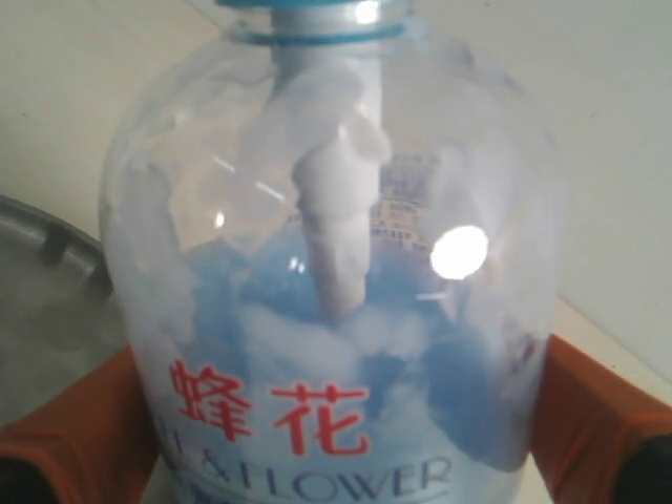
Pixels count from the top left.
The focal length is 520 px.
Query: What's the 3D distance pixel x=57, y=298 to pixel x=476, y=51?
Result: roughly 0.300 meters
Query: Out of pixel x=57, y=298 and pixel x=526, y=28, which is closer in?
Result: pixel x=57, y=298
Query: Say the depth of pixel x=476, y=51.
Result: roughly 0.361 meters
